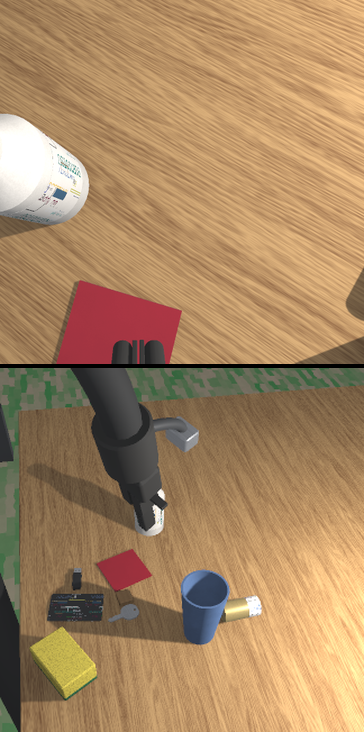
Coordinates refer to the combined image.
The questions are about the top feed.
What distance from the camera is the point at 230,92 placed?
0.938ft

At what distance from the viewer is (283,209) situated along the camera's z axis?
26.8cm

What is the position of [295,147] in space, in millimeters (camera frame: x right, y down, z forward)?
(75, -23, 275)

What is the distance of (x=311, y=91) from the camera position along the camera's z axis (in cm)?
28.2

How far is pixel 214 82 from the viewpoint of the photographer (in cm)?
28.8

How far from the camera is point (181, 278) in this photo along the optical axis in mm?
264

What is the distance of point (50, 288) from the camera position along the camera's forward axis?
26.9 cm

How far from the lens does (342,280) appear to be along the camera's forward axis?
0.845ft

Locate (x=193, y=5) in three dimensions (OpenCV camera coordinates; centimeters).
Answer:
(0.8, -13.3, 30.1)

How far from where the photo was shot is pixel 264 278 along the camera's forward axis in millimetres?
261

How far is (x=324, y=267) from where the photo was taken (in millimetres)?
260

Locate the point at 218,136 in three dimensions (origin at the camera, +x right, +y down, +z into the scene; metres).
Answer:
(0.025, -0.032, 0.281)
